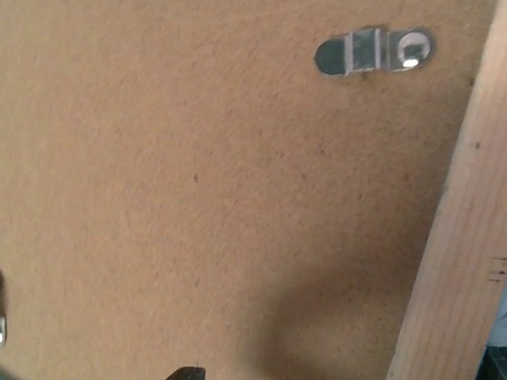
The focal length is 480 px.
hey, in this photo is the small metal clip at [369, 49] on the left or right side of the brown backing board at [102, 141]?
right
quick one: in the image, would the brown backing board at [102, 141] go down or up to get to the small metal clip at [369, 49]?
up
